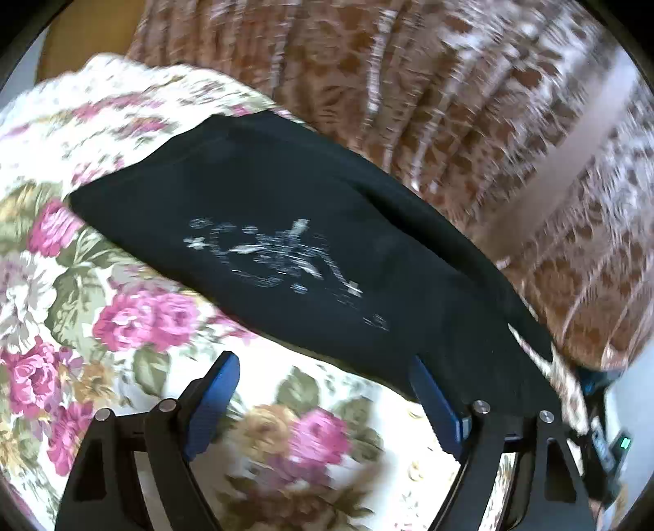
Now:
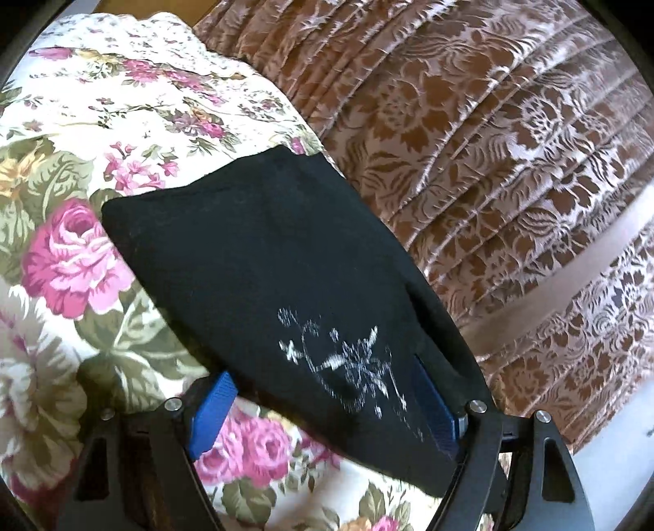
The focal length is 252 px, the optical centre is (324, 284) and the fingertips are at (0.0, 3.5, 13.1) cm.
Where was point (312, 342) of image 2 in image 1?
[224, 238]
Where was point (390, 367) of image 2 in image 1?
[324, 251]
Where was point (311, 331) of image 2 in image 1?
[225, 230]
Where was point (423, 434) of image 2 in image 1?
[386, 323]
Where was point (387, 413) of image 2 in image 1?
[315, 292]
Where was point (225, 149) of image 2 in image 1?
[165, 135]
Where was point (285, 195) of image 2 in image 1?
[214, 147]
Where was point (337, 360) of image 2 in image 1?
[250, 248]
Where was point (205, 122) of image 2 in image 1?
[146, 124]
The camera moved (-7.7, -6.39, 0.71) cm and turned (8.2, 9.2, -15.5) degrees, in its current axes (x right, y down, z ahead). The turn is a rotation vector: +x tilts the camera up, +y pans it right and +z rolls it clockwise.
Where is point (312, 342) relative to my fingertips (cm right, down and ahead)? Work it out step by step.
In image 1: (224, 238)
Lens distortion: small
Corrected for the turn = (224, 238) rotated by (-8.2, -9.2, 15.5) degrees = (190, 240)
Disparity in x = 190 - 312 = -122 px
Pixels from centre = 190 - 324 = -134 px
Depth = (focal length * move right - pixels from centre * move ahead) / disparity = (252 * (-7.7) - (-134) * 0.71) / (-122) = (-1940.4 - (-95.14)) / (-122) = -1845.26 / (-122) = 15.1 cm
Right of the camera = (x - centre x) * depth / focal length = (312 - 324) * 15.1 / 252 = -0.7 cm
Down from the camera = (y - centre y) * depth / focal length = (342 - 284) * 15.1 / 252 = 3.5 cm
Offset = (right, down, depth) - fingertips = (-0.7, 3.5, 15.1) - (0.0, 3.5, 13.1) = (-0.7, 0.0, 2.0) cm
Would the fingertips close on that exact spot? no
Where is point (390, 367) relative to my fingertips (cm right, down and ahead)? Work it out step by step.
In image 1: (324, 251)
Lens distortion: small
Corrected for the turn = (324, 251) rotated by (-8.2, -9.2, 15.5) degrees = (288, 282)
Disparity in x = 288 - 390 = -102 px
Pixels from centre = 288 - 324 = -36 px
Depth = (focal length * move right - pixels from centre * move ahead) / disparity = (252 * (-7.7) - (-36) * 0.71) / (-102) = (-1940.4 - (-25.56)) / (-102) = -1914.84 / (-102) = 18.8 cm
Right of the camera: about 5.2 cm
Down from the camera: about 6.5 cm
Offset = (right, down, depth) - fingertips = (5.2, 6.5, 18.8) - (0.0, 3.5, 13.1) = (5.2, 3.0, 5.7) cm
Would the fingertips close on that exact spot? no
